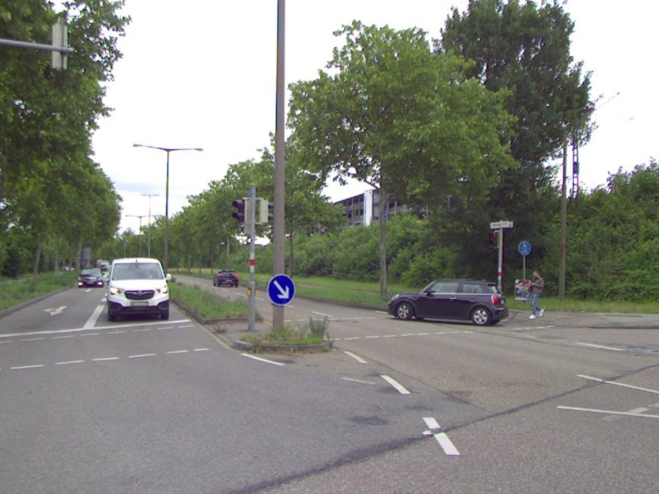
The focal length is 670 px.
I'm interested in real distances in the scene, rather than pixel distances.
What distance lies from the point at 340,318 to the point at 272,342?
30.7 feet

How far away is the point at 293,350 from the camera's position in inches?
479

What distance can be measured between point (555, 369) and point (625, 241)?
27065mm

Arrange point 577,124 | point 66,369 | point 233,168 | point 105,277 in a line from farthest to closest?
point 233,168 → point 577,124 → point 105,277 → point 66,369

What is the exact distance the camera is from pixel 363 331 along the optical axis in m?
17.4

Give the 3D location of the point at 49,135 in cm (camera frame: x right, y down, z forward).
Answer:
(-1182, -453, 2714)

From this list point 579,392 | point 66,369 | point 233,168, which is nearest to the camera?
point 579,392

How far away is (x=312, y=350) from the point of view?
12.4 metres

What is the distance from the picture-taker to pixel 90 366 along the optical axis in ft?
32.9

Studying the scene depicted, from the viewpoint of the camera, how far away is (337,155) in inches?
1379

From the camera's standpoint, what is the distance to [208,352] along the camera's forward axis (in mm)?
11942

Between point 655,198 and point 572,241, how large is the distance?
16.4 ft

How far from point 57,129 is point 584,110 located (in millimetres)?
29668

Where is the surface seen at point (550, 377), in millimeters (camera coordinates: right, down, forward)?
(3289, 1900, 10510)

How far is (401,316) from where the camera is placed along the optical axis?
22.7 m

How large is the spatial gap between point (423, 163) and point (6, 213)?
28.7 meters

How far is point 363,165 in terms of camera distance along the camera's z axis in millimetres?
33294

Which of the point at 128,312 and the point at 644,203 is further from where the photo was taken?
the point at 644,203

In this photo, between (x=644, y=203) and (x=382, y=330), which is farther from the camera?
(x=644, y=203)

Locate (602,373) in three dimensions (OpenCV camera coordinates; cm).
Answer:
(429, 194, 1119)

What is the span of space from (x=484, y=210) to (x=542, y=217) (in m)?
3.99

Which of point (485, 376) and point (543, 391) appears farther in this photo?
point (485, 376)

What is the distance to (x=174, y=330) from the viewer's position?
1606 centimetres
